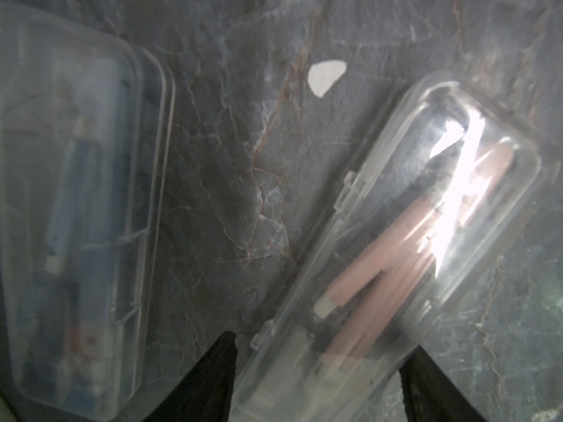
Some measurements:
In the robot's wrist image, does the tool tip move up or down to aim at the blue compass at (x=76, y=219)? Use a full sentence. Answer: In my own camera frame, to point at the blue compass at (x=76, y=219) I have to go up.
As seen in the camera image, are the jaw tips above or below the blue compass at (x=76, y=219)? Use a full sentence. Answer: In the camera image, the jaw tips are below the blue compass at (x=76, y=219).
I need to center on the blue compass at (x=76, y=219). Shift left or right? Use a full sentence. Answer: Measured against the claw, the blue compass at (x=76, y=219) lies left.
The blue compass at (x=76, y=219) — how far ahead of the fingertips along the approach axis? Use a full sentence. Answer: The forward distance from the fingertips along the approach axis to the blue compass at (x=76, y=219) is 1.4 centimetres.
